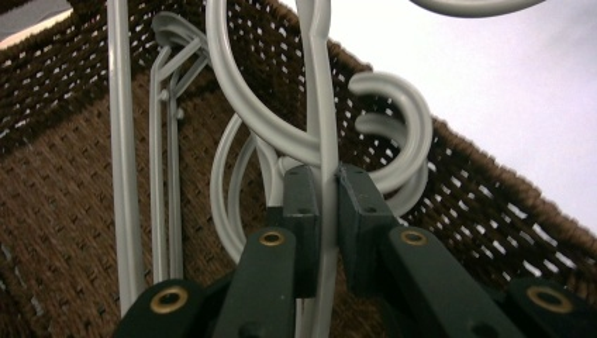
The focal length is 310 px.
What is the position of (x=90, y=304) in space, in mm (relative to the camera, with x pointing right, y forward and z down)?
(-147, 214, 96)

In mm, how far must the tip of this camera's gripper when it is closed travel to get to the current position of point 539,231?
115

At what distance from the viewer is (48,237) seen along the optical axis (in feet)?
0.760

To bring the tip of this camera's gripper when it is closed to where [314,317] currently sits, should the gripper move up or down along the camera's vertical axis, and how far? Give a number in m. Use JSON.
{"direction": "down", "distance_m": 0.035}

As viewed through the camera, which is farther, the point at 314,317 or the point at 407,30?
the point at 407,30

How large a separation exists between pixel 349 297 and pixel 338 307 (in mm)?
11

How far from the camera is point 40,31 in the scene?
231 mm

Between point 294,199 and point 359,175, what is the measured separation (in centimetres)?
2.1

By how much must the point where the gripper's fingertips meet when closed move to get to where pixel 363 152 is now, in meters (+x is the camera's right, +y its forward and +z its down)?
(0.037, 0.106, -0.019)

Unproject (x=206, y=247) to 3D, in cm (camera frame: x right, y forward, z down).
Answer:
(-7.1, 23.6, 6.0)

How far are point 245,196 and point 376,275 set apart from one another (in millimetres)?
195

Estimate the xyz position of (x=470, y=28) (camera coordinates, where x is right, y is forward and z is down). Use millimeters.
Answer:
(203, 357, -166)

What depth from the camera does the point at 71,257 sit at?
0.745ft

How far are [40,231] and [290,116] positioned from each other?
0.715 feet

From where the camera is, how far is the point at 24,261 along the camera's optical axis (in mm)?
224

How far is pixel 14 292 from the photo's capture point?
0.215 meters

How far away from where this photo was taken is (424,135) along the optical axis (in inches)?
5.57

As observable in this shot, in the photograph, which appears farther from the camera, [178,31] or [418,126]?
[178,31]

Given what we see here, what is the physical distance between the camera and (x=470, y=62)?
1.097ft

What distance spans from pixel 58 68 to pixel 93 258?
0.530 feet

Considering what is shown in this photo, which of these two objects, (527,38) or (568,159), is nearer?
(568,159)

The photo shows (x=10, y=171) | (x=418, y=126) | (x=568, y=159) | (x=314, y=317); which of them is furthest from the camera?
(x=568, y=159)

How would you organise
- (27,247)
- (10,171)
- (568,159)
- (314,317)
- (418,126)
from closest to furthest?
(314,317) → (418,126) → (27,247) → (10,171) → (568,159)

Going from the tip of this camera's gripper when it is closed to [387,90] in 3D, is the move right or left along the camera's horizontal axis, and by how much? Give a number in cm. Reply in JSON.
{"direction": "right", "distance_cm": 3.5}

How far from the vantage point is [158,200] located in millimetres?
244

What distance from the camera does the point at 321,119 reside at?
89 millimetres

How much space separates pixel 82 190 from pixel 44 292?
0.077m
